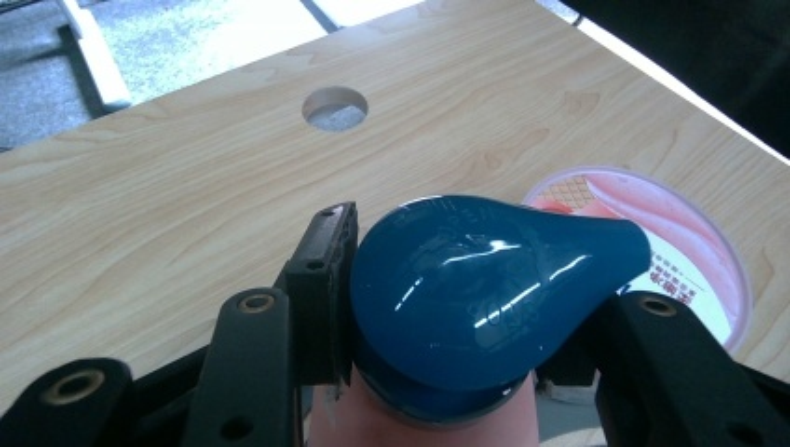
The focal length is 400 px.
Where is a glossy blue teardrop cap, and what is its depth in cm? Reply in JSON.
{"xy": [476, 287], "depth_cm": 7.3}
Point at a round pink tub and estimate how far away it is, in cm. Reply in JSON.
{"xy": [675, 239], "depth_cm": 17.1}
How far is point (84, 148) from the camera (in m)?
0.28
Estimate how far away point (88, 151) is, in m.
0.28
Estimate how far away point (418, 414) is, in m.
0.08
